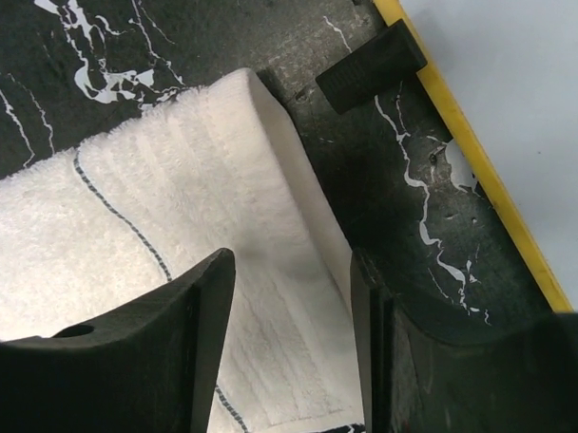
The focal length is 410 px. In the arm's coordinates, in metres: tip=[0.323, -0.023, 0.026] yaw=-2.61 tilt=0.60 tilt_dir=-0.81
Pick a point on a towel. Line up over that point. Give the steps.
Towel: at (191, 183)
Going straight down, the gripper lands at: (291, 256)
Gap right in the picture ≈ -0.034 m
Gap up in the picture ≈ 0.028 m
Picture right, in the arm's axes = (cos(yaw), sin(yaw)) = (cos(-2.61), sin(-2.61)) = (-0.862, -0.507)
Picture up, in the arm's axes = (-sin(yaw), cos(yaw)) = (0.507, -0.862)
Move = gap right * picture right + gap up * picture up = -0.034 * (-0.862, -0.507) + 0.028 * (0.507, -0.862) = (0.044, -0.007) m
Target = tip + move = (0.323, -0.023) + (0.044, -0.007) = (0.367, -0.030) m
Length of the move = sqrt(0.044^2 + (-0.007)^2) = 0.045 m
Lined up before moving (within 0.02 m)? 0.045 >= 0.02, so no
